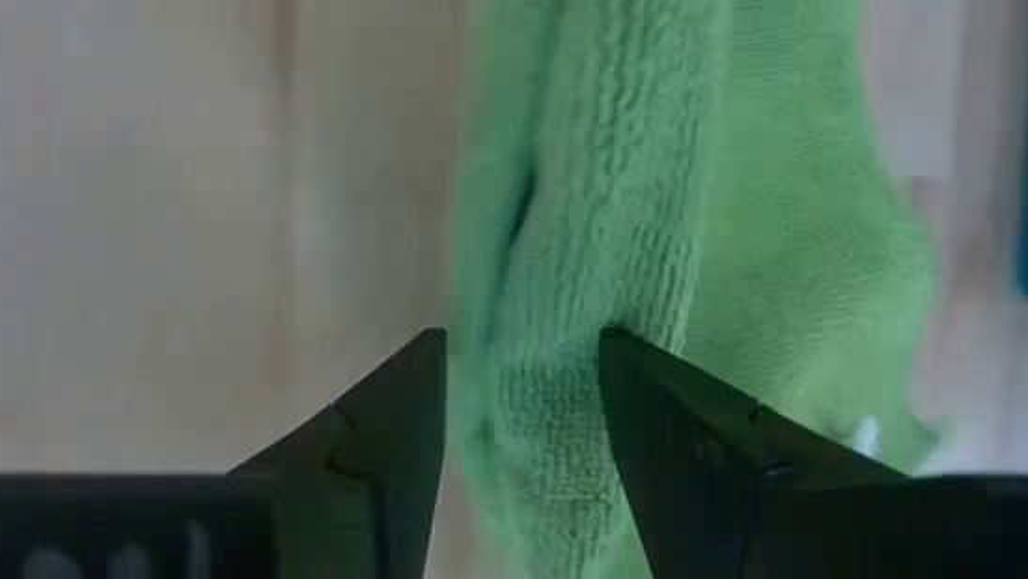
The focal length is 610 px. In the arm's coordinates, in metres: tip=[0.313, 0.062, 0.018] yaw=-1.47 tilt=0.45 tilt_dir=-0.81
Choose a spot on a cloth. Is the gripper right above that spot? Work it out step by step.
Cloth: at (616, 262)
Going straight down, the gripper lands at: (526, 349)
Error right in the picture: about 0.011 m
Error up in the picture: about 0.017 m
Picture right, in the arm's axes = (cos(yaw), sin(yaw)) = (cos(-1.47), sin(-1.47)) = (0.101, -0.995)
Picture up, in the arm's axes = (-sin(yaw), cos(yaw)) = (0.995, 0.101)
Move = error right * picture right + error up * picture up = 0.011 * (0.101, -0.995) + 0.017 * (0.995, 0.101) = (0.018, -0.009) m
Goal = tip + move = (0.313, 0.062) + (0.018, -0.009) = (0.331, 0.053) m
Distance to move = sqrt(0.018^2 + (-0.009)^2) = 0.02012 m
Lined up (within 0.02 m)? 0.02012 >= 0.02, so no
